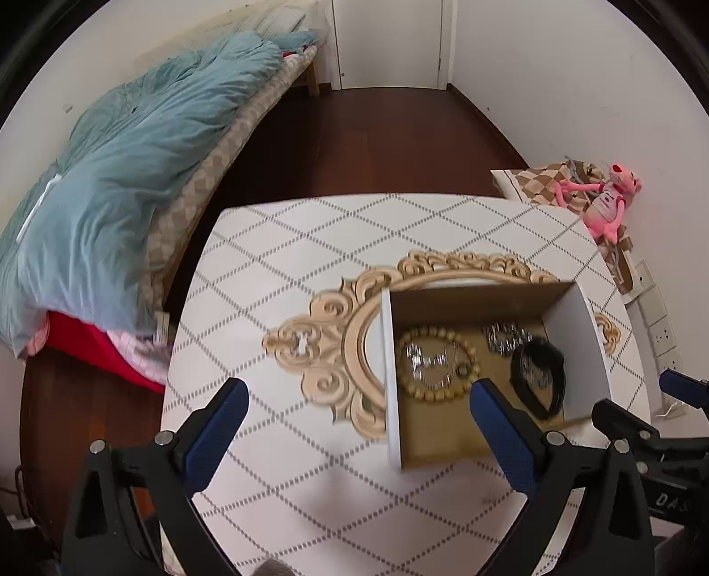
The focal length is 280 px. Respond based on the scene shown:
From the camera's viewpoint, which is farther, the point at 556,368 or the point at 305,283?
the point at 305,283

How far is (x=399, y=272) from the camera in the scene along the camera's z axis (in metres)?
0.284

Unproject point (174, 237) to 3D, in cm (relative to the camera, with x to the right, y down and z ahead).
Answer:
(-31.2, -9.2, 39.6)

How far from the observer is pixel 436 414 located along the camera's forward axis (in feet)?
0.671

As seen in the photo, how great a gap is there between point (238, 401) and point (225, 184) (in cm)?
135.1

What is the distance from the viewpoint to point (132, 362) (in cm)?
32.2

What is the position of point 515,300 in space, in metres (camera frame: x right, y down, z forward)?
(0.138, 0.009, 0.207)

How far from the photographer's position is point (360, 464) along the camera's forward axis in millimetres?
189

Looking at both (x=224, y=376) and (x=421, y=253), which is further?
(x=421, y=253)

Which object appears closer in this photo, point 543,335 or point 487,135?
point 543,335

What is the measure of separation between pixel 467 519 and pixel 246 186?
4.395ft

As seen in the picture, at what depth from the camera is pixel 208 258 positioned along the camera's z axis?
1.035ft

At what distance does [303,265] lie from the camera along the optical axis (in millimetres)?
297

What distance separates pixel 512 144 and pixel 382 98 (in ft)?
3.432

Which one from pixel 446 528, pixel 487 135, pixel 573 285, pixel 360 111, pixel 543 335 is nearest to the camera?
pixel 446 528

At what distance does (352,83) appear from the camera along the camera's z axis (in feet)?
5.829

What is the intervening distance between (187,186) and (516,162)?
138.6 centimetres

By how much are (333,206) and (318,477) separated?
30.5 cm

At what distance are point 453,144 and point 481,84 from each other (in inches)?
22.85

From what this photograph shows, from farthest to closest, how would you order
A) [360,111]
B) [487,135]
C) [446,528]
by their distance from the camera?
[360,111] > [487,135] > [446,528]

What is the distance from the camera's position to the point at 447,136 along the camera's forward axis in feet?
4.301

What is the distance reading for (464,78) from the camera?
1.436 meters

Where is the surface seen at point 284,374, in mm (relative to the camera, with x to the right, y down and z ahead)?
(-64, 78, 234)
